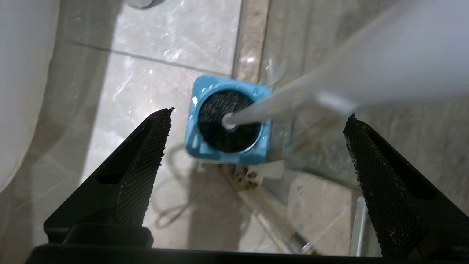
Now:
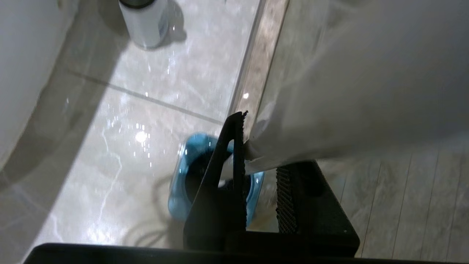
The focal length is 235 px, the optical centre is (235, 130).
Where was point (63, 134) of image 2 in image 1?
[77, 104]
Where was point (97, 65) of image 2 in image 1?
[96, 32]
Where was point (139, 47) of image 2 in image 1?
[134, 7]
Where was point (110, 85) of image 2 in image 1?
[113, 51]
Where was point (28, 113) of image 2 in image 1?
[41, 87]
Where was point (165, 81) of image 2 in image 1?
[165, 39]
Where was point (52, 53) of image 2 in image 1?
[51, 25]
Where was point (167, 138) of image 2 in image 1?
[176, 96]
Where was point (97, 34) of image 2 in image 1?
[90, 0]
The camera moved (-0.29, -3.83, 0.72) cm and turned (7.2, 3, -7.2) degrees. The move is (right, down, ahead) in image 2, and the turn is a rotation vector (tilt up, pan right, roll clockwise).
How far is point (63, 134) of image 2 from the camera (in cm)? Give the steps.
Same point in image 1: (77, 104)
Lens distortion: small
Without the rotation = (77, 104) rotated by (-7.2, -3, 7.2) degrees = (63, 112)
Disparity in y = 112 - 134 = -22 px
Pixels from centre = 112 - 130 = -18 px
Depth = (focal length × move down - pixels from centre × move ahead) / disparity = (235 × (-3.83) - (-18) × 0.72) / (-22) = (-900.05 - (-12.96)) / (-22) = -887.09 / (-22) = 40.3 cm
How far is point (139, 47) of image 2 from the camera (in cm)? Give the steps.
Same point in image 1: (134, 7)
Lens distortion: small
Without the rotation = (134, 7) rotated by (-7.2, -3, 7.2) degrees = (140, 29)
Disparity in y = 29 - 47 = -18 px
Pixels from centre = 29 - 130 = -101 px
Depth = (focal length × move down - pixels from centre × move ahead) / disparity = (235 × (-3.83) - (-101) × 0.72) / (-18) = (-900.05 - (-72.72)) / (-18) = -827.33 / (-18) = 46.0 cm
